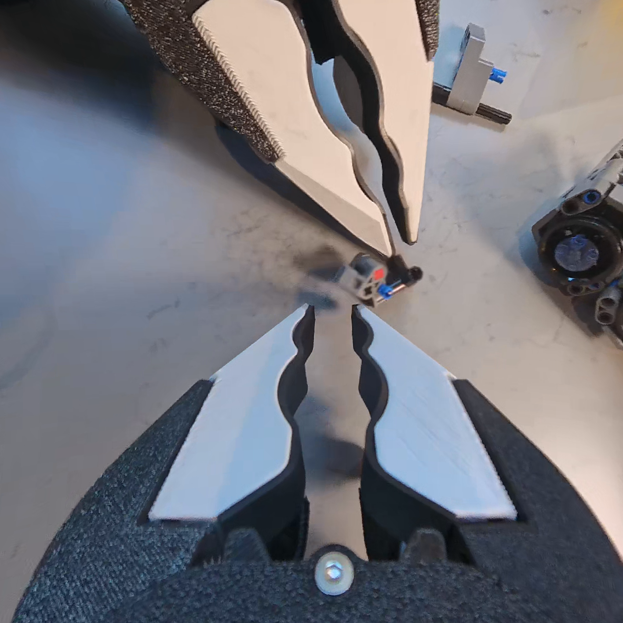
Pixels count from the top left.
Distance from camera to pixel (x=97, y=420): does it exceed 200 mm? Format: JSON Answer: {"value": false}
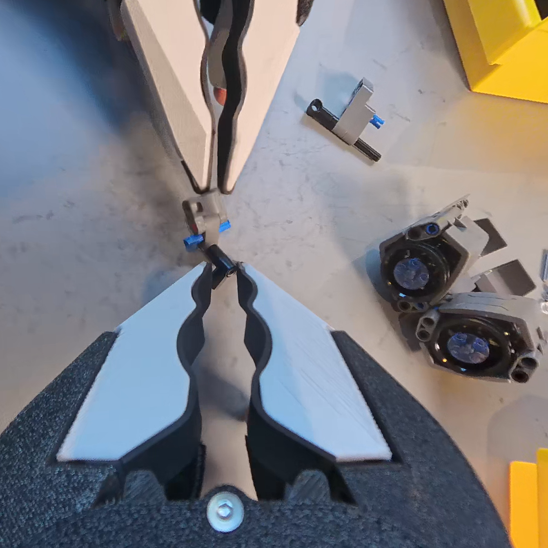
Distance from camera to pixel (x=450, y=270): does it exceed 70 mm? Format: JSON Answer: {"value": true}
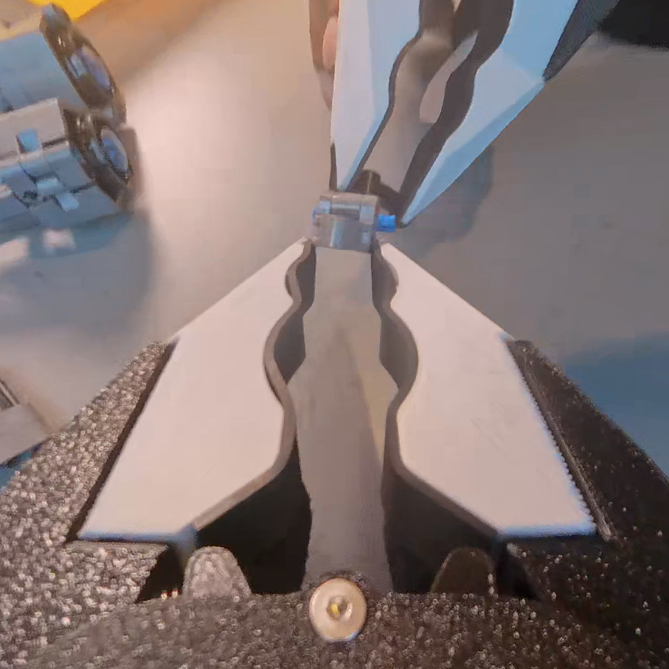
Distance from camera to pixel (x=83, y=0): does it exceed 120 mm? Format: JSON Answer: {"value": true}
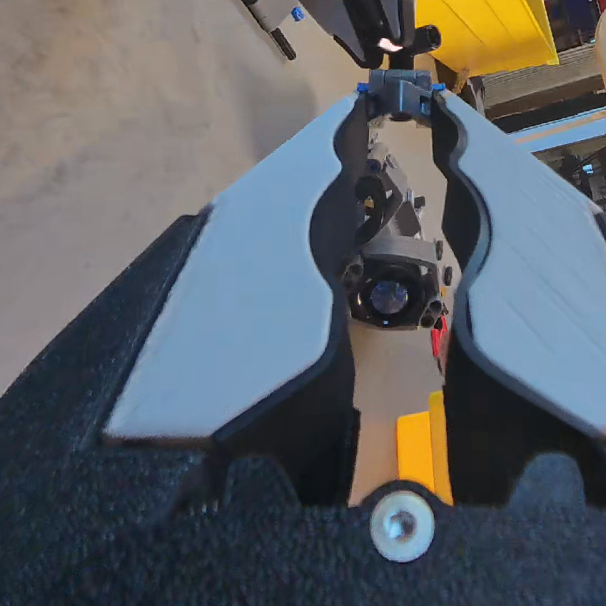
Distance from camera to pixel (x=469, y=88): does it exceed 1200 mm? Format: JSON Answer: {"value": false}
